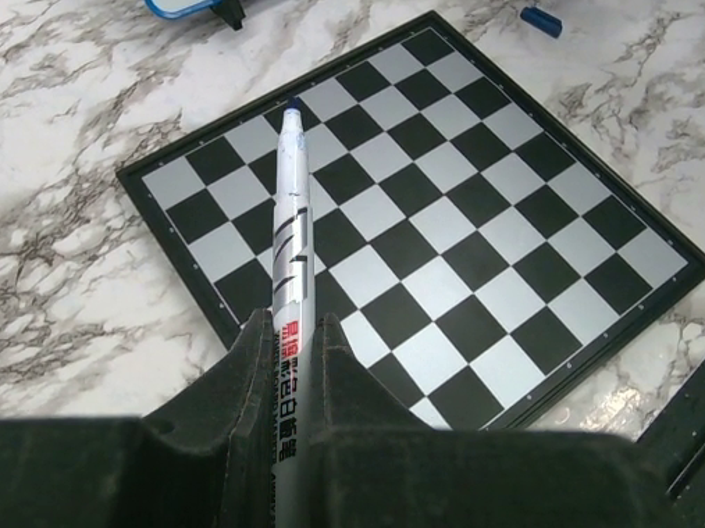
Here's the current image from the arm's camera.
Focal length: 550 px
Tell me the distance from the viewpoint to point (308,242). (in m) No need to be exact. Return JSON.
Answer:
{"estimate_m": 0.13}
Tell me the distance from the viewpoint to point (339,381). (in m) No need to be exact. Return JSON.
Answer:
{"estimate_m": 0.09}
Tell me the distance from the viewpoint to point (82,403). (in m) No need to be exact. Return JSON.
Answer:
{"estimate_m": 0.35}
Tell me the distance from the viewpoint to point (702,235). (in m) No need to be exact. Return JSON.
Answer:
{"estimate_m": 0.43}
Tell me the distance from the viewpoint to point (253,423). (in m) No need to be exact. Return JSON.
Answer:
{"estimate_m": 0.07}
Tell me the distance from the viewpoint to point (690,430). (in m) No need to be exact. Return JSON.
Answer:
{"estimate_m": 0.37}
